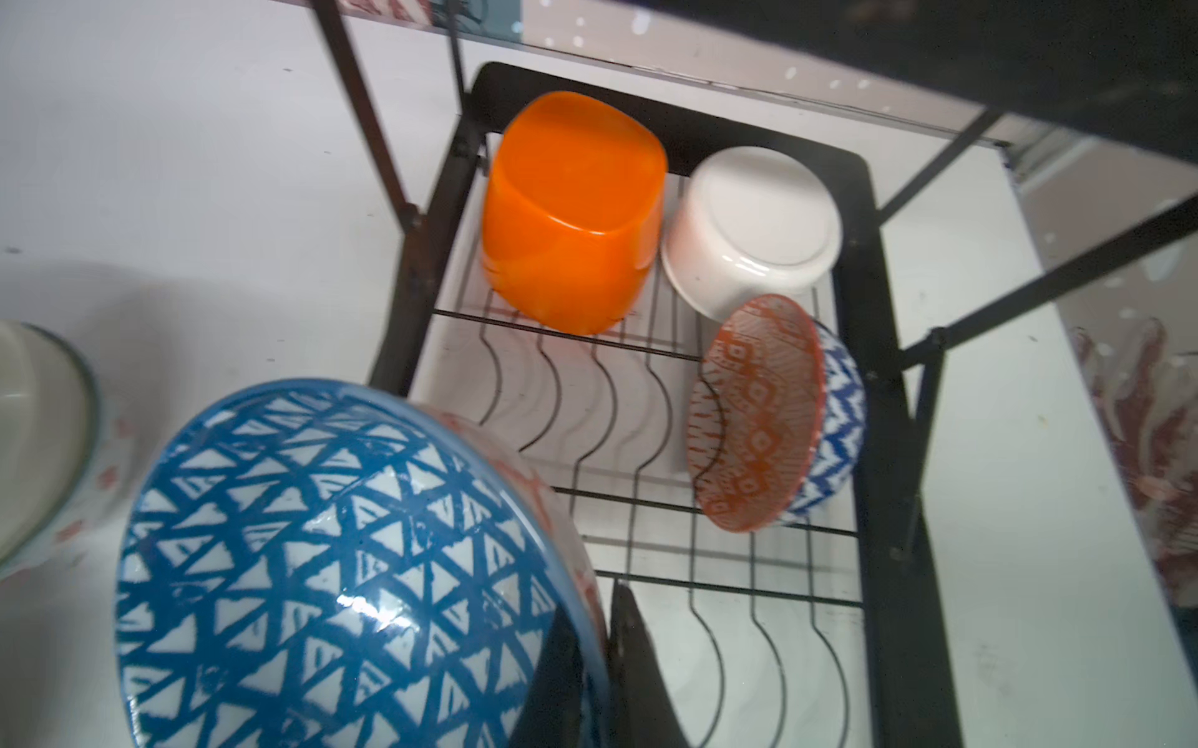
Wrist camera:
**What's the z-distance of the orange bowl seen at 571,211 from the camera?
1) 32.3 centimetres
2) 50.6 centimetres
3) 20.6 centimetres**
3

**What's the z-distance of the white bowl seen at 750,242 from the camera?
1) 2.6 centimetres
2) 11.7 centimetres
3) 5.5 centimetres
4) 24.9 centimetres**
4

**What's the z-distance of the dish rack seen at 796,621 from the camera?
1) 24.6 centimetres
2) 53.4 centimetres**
1

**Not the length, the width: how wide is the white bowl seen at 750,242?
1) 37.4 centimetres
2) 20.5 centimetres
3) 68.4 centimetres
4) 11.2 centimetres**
4

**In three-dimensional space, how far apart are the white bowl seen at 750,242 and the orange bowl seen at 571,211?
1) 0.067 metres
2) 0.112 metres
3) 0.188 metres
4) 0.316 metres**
2

